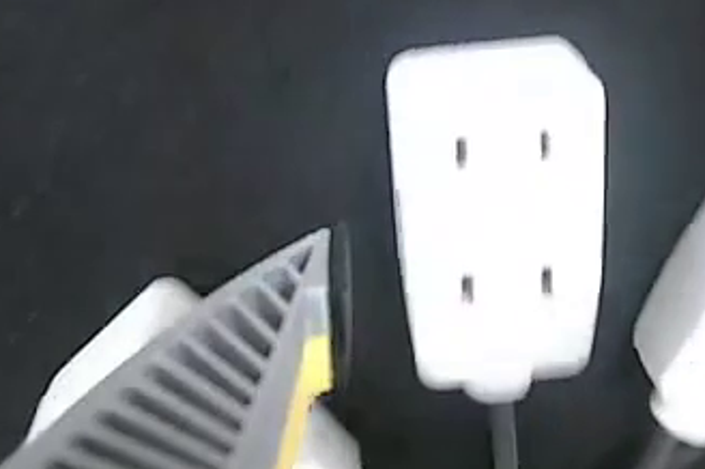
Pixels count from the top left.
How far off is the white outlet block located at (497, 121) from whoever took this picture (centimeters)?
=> 13.7 cm.
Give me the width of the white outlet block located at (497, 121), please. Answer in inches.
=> 1.2 in.
